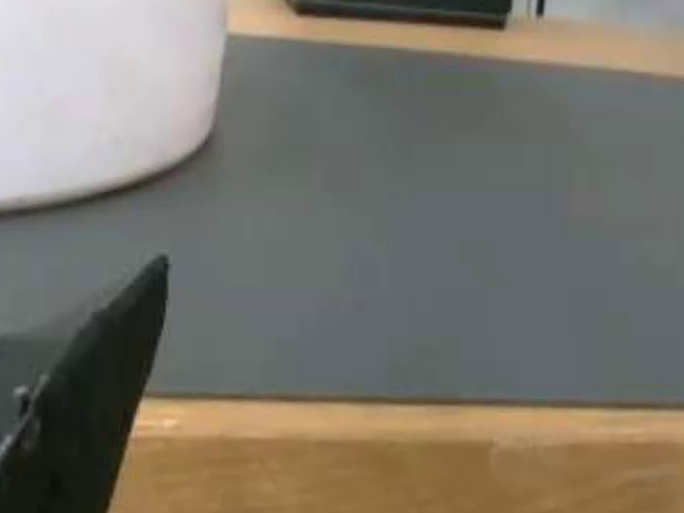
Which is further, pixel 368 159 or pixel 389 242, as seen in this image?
pixel 368 159

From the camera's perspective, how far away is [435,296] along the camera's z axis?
24.5 centimetres

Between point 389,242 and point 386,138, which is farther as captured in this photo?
point 386,138

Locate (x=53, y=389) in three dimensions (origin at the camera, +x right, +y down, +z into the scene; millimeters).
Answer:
(-36, 12, 92)

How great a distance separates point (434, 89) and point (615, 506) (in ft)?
0.965

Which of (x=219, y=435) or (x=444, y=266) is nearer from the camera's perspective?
(x=219, y=435)

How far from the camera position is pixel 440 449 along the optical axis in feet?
0.651

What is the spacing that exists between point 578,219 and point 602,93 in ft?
0.705

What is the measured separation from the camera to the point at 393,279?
253 millimetres

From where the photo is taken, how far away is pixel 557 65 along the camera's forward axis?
0.566 metres

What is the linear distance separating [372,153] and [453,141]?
50 mm

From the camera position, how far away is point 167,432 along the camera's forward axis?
19.3 cm

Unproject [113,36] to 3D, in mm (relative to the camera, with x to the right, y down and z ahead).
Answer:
(-77, -56, 256)

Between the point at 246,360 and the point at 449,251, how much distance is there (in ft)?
0.314

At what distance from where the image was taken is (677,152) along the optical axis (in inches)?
15.81

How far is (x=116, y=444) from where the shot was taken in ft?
0.366

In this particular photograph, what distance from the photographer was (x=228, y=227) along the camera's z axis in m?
0.277

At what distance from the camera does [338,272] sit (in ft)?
0.835

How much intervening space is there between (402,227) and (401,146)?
0.280ft

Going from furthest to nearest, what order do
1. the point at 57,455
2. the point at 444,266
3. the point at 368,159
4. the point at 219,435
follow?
the point at 368,159 > the point at 444,266 > the point at 219,435 > the point at 57,455

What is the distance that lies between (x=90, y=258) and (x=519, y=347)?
142mm

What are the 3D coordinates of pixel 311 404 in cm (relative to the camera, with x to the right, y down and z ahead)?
(-0.8, 3.1, 20.1)

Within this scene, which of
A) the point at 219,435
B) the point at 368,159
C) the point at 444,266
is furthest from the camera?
the point at 368,159
